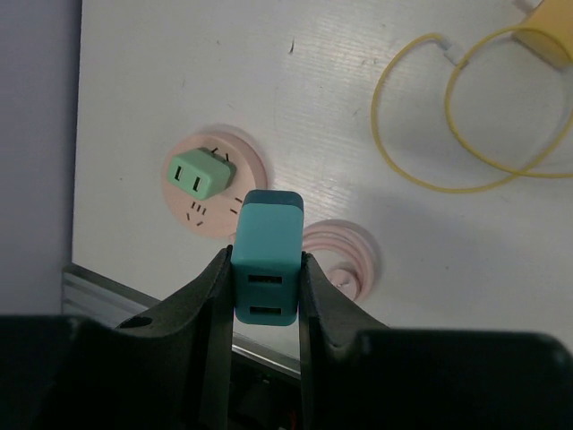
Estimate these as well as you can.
Q: what depth is the spot at pixel (x=525, y=196) at
A: 11.4 inches
Q: Is the spot at pixel (x=258, y=116) at less than 30 inches from the camera?
A: yes
Q: Which one is more distant from the lens: the spot at pixel (x=157, y=33) or the spot at pixel (x=62, y=135)?
A: the spot at pixel (x=62, y=135)
Q: Would you say the spot at pixel (x=106, y=69) sits under 23 inches away from the camera?
A: yes
Q: Find out if the spot at pixel (x=142, y=59) is farther than 20 inches from the camera
A: no
Q: Is it more than 20 inches from the camera to the spot at pixel (x=182, y=205)?
A: no
